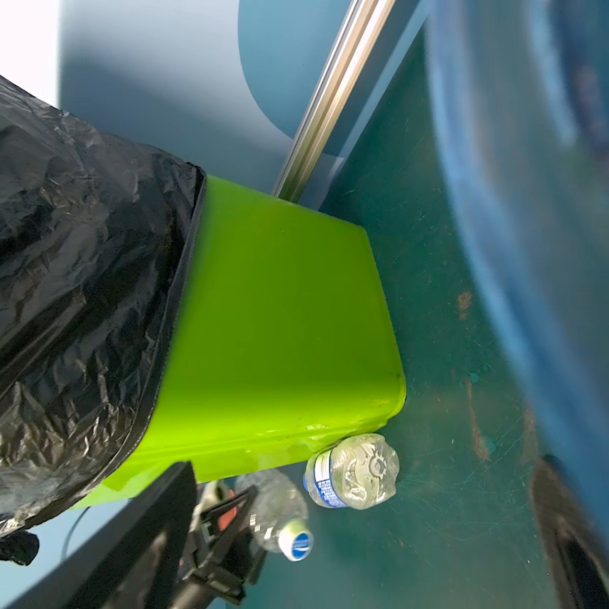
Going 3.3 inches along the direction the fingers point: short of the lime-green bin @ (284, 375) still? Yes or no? yes
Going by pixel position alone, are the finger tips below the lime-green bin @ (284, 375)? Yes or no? yes
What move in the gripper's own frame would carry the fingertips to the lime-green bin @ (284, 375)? 2.0 inches to the left, 3.7 inches down, 5.7 inches forward
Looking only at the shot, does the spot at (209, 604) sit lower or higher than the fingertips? lower
